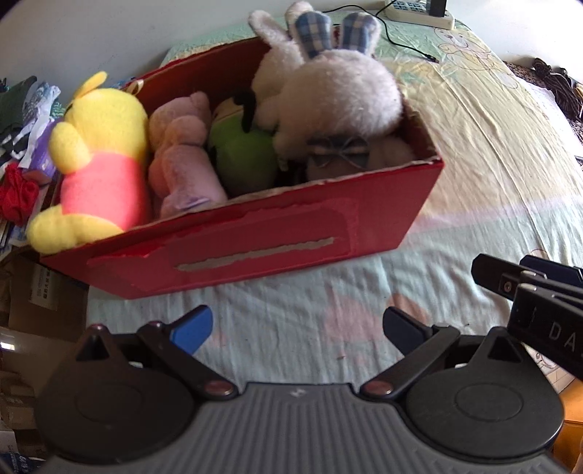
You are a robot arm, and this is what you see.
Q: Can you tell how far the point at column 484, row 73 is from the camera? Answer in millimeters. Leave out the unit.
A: 356
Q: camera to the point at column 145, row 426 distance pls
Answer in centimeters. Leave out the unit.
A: 4.1
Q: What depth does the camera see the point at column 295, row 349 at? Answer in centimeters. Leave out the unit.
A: 22.5
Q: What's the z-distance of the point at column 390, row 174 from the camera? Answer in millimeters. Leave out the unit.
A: 135
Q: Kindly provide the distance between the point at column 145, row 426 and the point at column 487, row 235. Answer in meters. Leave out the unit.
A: 0.317
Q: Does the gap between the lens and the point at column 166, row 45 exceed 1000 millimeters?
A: No.
